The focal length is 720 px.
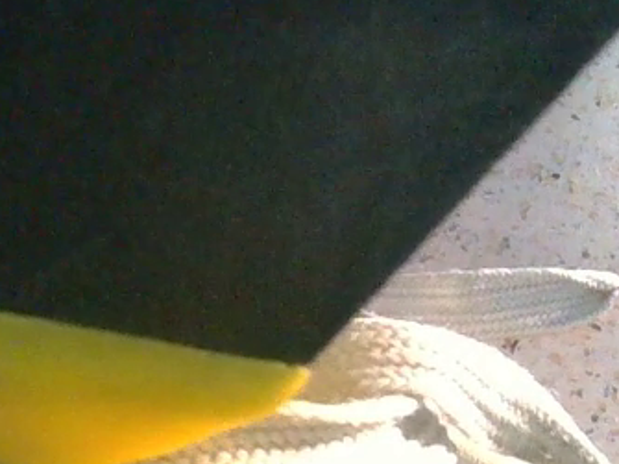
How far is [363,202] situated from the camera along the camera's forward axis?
44 mm

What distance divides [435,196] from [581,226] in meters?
0.175

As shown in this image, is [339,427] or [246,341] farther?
[339,427]

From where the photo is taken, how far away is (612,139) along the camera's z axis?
221 mm

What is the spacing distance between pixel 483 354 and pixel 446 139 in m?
0.059

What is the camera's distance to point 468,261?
202 mm

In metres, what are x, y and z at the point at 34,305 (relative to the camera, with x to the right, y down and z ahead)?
(-0.016, 0.004, 0.041)

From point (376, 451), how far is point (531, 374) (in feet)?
0.381

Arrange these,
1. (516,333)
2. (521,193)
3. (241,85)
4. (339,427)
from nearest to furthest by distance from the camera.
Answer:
1. (241,85)
2. (339,427)
3. (516,333)
4. (521,193)

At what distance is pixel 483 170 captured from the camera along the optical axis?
0.045 meters

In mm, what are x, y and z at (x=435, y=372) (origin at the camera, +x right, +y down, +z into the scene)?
(15, 17, 90)

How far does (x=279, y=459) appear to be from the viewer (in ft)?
0.239

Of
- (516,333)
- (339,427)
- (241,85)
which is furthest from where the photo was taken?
(516,333)

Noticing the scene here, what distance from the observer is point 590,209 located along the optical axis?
210 mm

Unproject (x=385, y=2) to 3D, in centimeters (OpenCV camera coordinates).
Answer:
(0.4, -1.2, 3.9)

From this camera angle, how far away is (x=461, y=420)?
91 millimetres

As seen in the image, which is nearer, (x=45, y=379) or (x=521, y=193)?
(x=45, y=379)

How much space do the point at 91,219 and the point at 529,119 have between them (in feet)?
0.087

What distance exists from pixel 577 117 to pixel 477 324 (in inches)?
2.98

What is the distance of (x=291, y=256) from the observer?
0.146 ft

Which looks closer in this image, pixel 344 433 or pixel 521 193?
pixel 344 433

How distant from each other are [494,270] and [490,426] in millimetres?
104

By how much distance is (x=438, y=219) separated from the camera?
0.046 m
